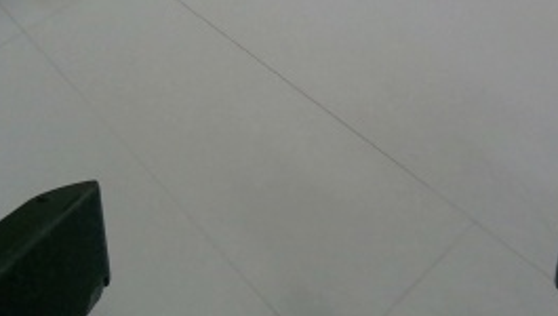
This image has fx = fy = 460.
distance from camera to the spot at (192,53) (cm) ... 29.0
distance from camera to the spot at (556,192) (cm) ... 20.6
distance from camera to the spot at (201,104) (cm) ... 26.6
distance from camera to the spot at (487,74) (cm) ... 24.8
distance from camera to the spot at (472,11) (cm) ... 27.6
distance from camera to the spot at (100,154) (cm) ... 25.6
